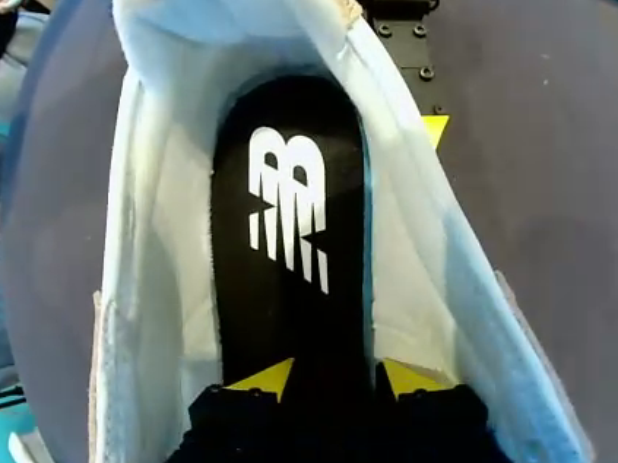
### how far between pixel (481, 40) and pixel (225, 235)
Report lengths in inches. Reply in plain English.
distance from pixel (481, 40) to pixel (225, 235) is roughly 7.0 in

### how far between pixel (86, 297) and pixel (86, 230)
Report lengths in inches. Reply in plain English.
distance from pixel (86, 297) to pixel (86, 230) is roughly 1.9 in

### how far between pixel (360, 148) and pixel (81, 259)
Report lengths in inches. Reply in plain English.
distance from pixel (360, 148) to pixel (81, 259) is roughly 8.3 in

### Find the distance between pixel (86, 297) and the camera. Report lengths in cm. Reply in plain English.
Pixel (86, 297) lies at roughly 17.9 cm from the camera.

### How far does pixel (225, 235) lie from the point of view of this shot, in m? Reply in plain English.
The range from the camera to pixel (225, 235) is 0.110 m.

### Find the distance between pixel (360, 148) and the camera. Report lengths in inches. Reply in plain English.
The z-distance from the camera to pixel (360, 148) is 3.9 in.

